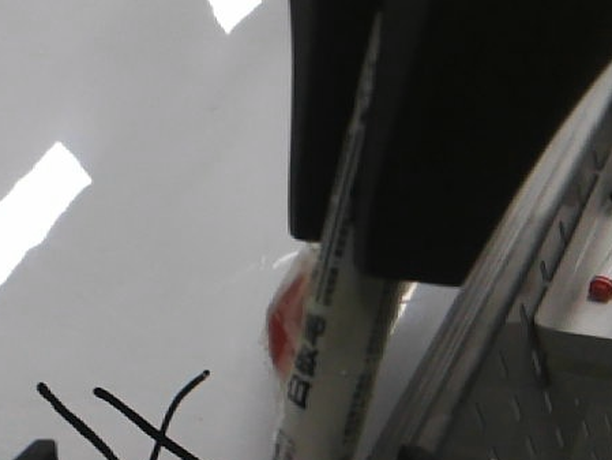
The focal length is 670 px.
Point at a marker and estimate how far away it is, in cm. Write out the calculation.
Position in the image: (350, 309)
Endpoints: (303, 317), (386, 337)
Apparent size = sqrt((386 - 303)**2 + (337 - 317)**2) = 85 px
Real size ~ 1.6 cm
Depth = focal length * real size / apparent size = 670 * 1.6 / 85 = 12.6 cm
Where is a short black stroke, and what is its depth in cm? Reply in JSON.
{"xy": [160, 434], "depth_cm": 22.4}
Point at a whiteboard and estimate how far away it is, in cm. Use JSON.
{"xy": [38, 189], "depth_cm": 25.6}
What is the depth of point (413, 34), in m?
0.091
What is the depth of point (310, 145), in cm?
12.0
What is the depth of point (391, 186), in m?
0.102
